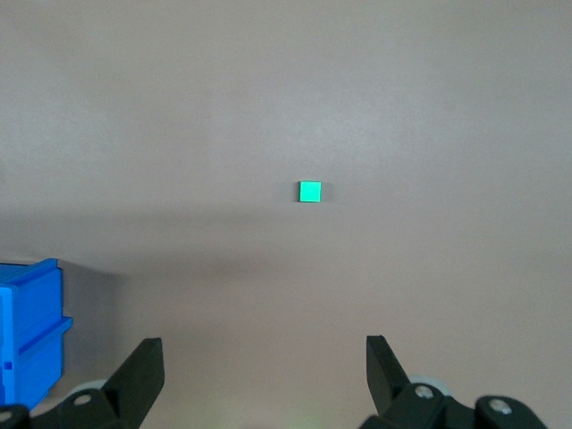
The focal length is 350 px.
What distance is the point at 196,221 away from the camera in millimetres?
650

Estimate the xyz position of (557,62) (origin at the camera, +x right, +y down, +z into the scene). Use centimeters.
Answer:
(48.4, -27.7, 61.7)

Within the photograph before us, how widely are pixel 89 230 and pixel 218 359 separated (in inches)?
13.94

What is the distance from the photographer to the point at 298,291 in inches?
26.46

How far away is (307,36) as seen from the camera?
60.6cm

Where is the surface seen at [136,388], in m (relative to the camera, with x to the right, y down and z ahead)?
(-0.054, 0.062, 0.122)

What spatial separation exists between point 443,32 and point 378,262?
0.431 metres

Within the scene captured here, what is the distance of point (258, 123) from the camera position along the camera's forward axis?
24.66 inches

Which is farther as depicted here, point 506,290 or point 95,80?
point 506,290

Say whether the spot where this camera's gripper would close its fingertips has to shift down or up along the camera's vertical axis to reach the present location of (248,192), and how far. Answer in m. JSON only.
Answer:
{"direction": "up", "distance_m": 0.103}

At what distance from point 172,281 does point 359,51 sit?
0.550 metres

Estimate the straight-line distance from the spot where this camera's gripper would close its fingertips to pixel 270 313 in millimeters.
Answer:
530

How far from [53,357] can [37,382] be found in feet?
0.176

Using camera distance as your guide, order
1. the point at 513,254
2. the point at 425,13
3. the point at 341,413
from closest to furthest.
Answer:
the point at 425,13 < the point at 513,254 < the point at 341,413

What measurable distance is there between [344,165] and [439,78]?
23.0cm

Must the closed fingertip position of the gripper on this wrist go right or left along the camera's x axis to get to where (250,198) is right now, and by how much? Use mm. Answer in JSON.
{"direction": "left", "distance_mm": 59}

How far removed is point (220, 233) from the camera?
65.4 centimetres

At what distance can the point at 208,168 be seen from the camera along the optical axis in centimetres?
63.6

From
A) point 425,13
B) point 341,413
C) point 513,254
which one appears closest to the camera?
point 425,13

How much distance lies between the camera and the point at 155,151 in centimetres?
63.1

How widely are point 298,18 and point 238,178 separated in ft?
0.986

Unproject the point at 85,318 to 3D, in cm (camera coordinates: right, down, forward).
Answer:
(-39.8, 20.2, 67.3)

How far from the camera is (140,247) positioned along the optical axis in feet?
2.150

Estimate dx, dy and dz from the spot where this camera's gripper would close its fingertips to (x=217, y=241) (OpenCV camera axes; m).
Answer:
(-0.123, -0.011, 0.492)

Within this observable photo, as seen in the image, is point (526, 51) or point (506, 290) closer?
point (526, 51)

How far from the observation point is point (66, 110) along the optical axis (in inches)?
24.34
